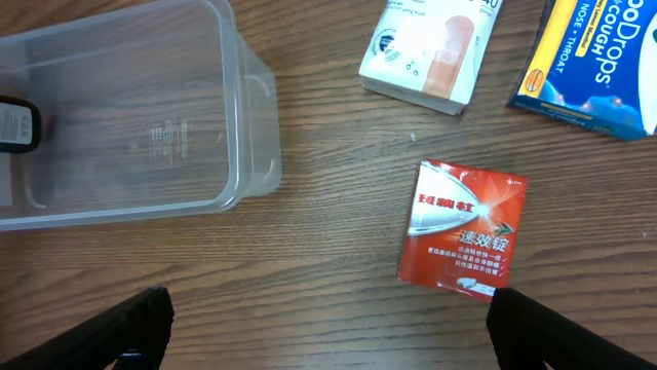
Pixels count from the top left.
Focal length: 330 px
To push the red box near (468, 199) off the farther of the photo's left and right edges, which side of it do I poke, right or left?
Right.

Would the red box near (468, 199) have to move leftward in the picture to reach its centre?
Yes.

